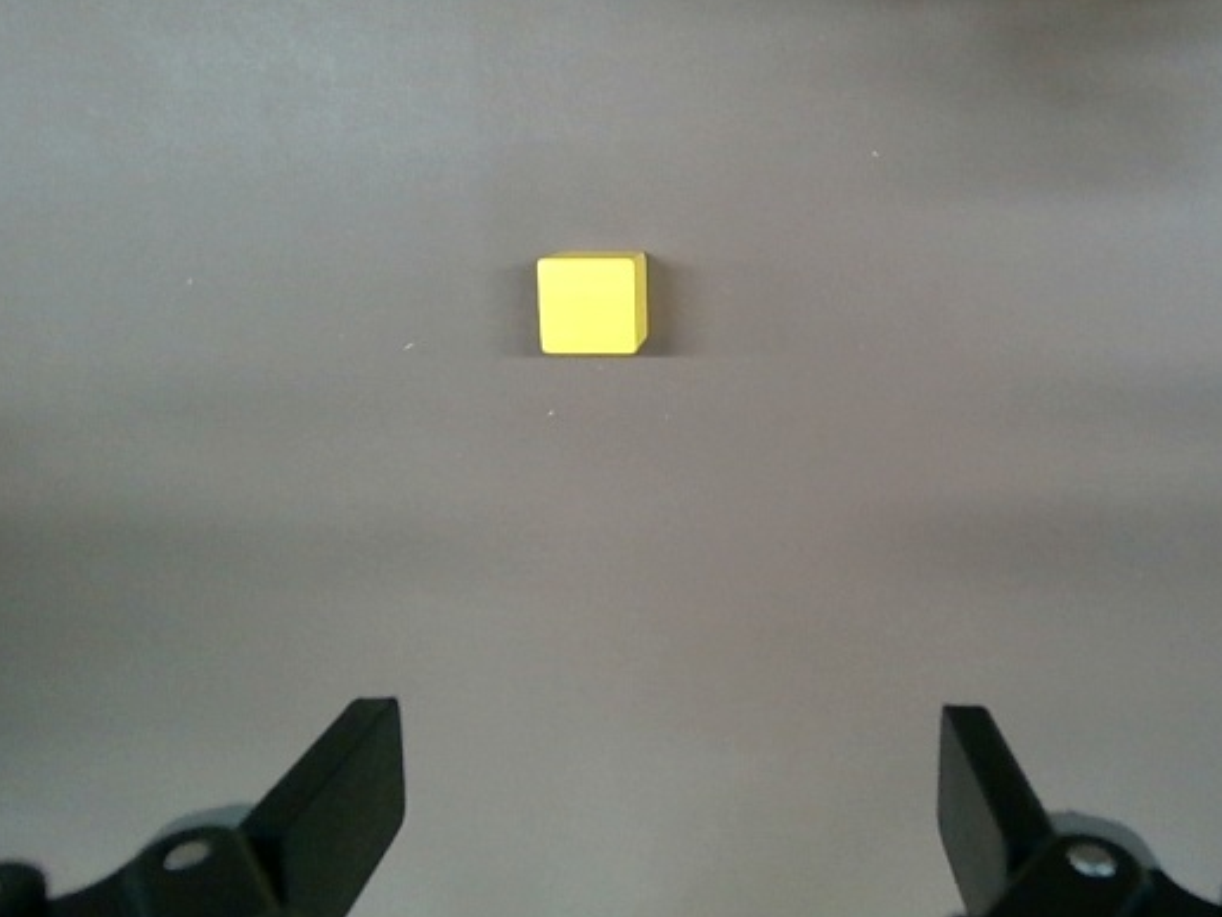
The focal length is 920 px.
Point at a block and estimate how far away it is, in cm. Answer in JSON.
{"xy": [595, 304], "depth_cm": 47.1}
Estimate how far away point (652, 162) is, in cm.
50.3
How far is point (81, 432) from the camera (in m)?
0.549
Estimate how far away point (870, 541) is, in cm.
54.8
